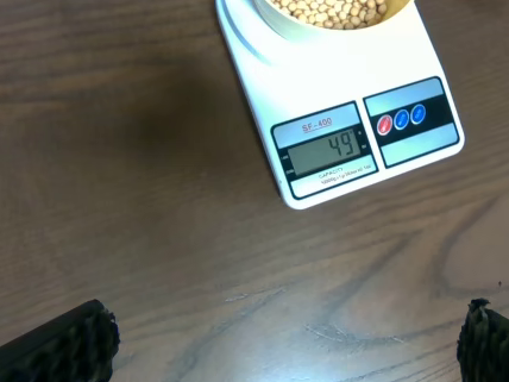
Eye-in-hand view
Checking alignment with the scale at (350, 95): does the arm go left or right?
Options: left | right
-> right
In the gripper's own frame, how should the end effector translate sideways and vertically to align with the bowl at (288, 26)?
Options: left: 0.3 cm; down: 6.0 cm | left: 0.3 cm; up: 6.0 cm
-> left: 0.3 cm; up: 6.0 cm
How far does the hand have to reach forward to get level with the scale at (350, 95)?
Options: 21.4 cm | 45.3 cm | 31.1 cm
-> 21.4 cm
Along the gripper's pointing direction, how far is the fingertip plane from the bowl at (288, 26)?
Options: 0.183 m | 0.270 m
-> 0.183 m
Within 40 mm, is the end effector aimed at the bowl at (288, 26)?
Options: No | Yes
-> No
